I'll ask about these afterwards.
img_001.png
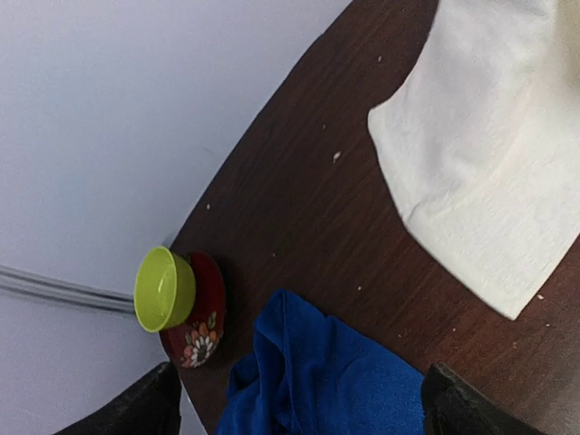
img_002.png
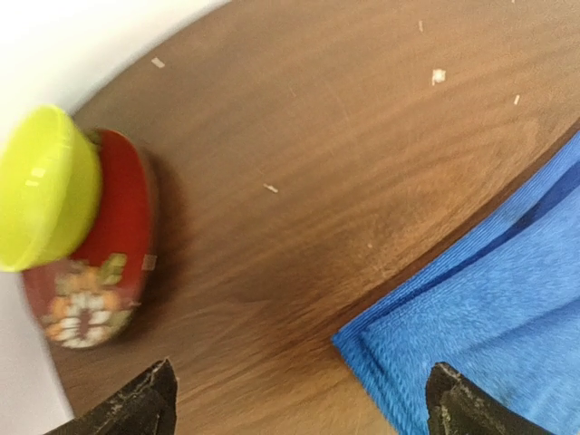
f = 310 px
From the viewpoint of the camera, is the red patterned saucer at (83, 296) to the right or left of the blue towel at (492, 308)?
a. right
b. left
b
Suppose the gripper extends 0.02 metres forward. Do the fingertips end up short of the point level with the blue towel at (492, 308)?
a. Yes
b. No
a
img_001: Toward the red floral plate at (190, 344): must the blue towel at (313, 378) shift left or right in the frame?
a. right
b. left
b
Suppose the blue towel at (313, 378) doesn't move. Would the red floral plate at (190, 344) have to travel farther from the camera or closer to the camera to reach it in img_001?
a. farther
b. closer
b
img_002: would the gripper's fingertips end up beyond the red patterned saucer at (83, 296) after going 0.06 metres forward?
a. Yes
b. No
b
